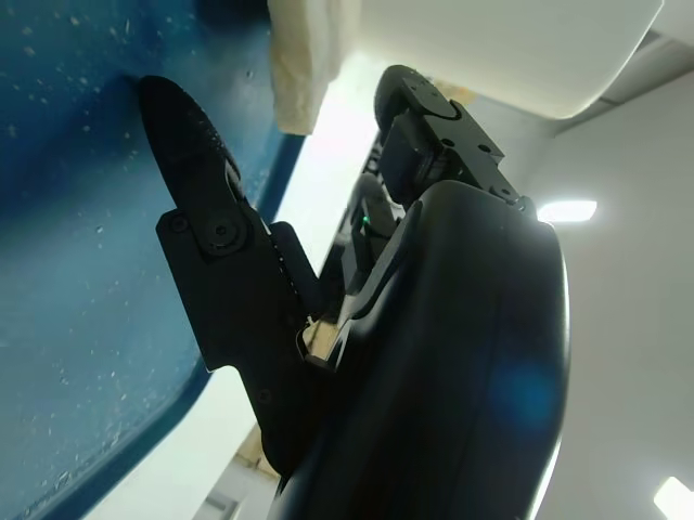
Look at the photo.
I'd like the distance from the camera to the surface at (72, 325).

10.3 cm

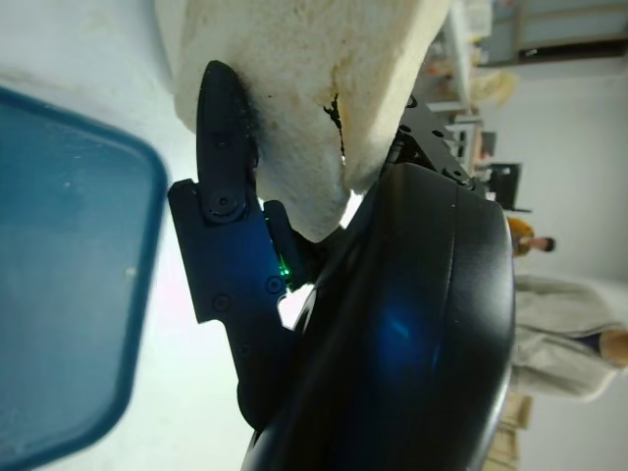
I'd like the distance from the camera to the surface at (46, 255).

20.8 cm

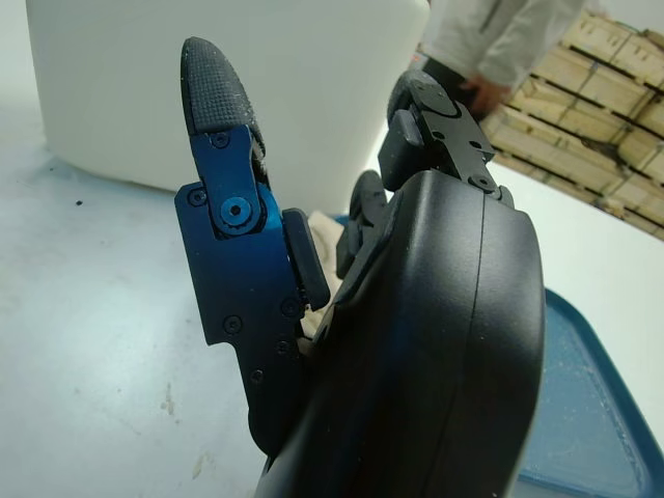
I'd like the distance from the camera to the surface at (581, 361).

28.3 cm

